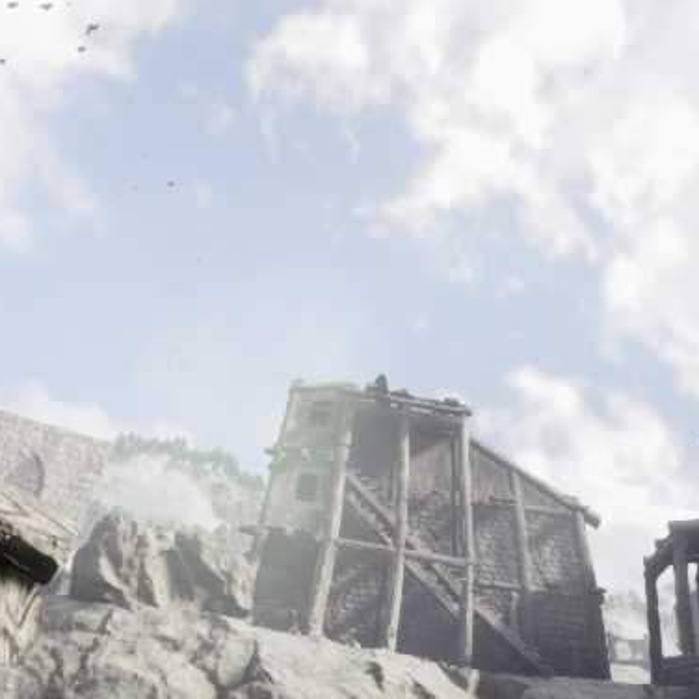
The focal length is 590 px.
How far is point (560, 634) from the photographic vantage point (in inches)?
861

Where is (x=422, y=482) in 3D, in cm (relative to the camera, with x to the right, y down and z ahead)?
(300, 513, 2441)

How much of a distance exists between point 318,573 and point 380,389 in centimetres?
681

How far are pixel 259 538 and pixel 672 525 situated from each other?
1440 centimetres

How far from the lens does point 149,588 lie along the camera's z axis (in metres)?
15.5

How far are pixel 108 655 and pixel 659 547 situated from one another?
19448mm

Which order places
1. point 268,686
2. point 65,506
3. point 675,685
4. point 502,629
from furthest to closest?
1. point 65,506
2. point 502,629
3. point 675,685
4. point 268,686

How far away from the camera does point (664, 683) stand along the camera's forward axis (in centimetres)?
1762

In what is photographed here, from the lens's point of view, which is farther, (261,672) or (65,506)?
(65,506)

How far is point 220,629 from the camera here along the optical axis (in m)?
14.5

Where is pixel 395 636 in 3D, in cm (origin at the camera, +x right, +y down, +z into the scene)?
(148, 860, 1947)

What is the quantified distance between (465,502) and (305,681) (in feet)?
31.3

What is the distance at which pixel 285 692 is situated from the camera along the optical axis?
13.1m

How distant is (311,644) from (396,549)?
5562 mm

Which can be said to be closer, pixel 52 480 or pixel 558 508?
pixel 558 508

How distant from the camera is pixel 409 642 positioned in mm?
21488

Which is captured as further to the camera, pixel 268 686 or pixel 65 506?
pixel 65 506

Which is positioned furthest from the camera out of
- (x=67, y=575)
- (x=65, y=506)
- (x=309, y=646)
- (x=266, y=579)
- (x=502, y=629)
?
(x=67, y=575)

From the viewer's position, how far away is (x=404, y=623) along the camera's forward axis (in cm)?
2173

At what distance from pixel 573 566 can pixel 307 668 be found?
12968 millimetres

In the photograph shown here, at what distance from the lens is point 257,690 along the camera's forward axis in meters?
13.3

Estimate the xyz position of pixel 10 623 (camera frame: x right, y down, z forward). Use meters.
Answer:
(-2.22, 1.78, 4.34)

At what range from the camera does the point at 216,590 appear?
1614cm
